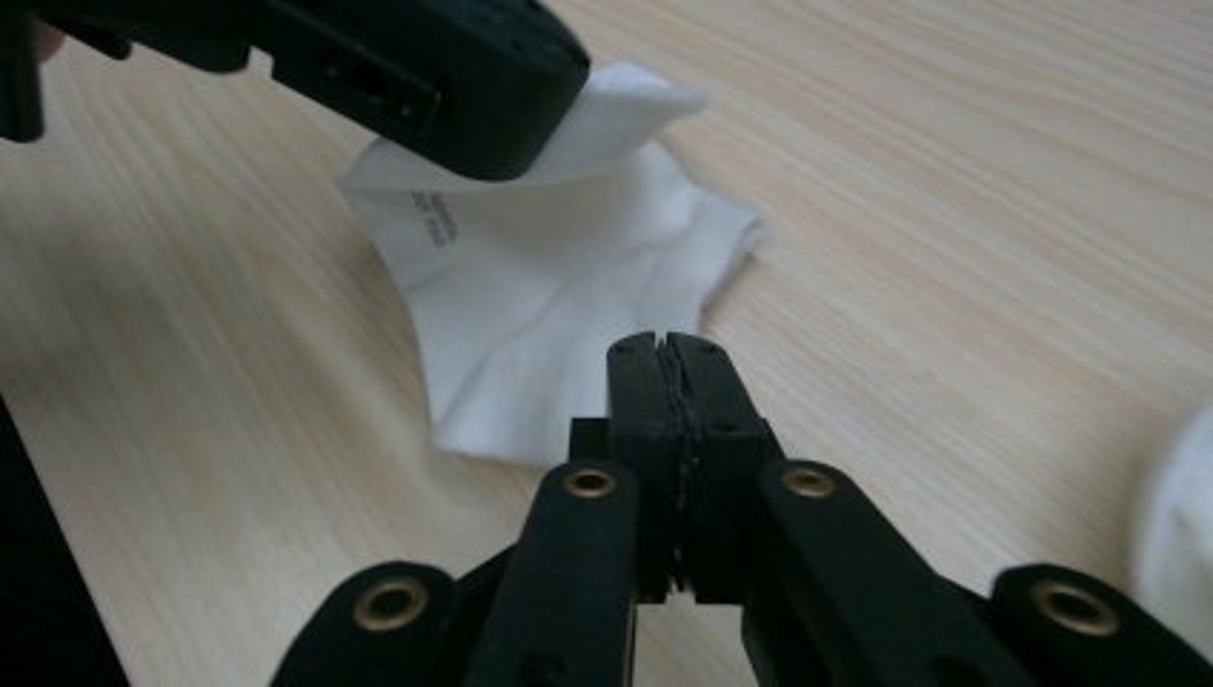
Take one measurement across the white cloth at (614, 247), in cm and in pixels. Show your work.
True span ~ 8.8 cm
Opposite edges: (412, 322), (734, 203)
Span in pixels = sqrt((734 - 412)**2 + (322 - 203)**2) = 343 px
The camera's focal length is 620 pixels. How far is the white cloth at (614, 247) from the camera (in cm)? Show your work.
Distance from the camera = focal length * true span / span in pixels = 620 * 8.8 / 343 = 15.9 cm
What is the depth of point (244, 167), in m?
0.188
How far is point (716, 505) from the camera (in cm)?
7.2
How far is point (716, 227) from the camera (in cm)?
16.0
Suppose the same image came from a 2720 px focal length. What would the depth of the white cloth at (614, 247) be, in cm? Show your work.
Distance from the camera = focal length * true span / span in pixels = 2720 * 8.8 / 343 = 69.8 cm
